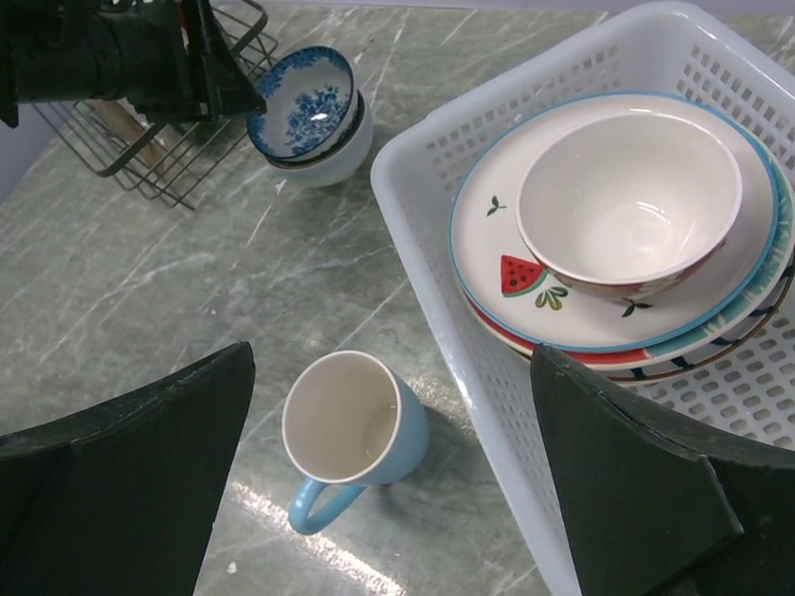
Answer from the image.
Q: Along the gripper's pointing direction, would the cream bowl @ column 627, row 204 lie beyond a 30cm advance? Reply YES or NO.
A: NO
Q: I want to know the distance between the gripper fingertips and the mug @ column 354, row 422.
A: 24.6cm
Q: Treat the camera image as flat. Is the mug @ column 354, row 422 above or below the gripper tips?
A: Below
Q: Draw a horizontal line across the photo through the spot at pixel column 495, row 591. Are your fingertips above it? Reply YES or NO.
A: YES
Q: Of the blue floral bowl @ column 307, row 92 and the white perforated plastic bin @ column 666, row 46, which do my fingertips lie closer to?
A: The white perforated plastic bin
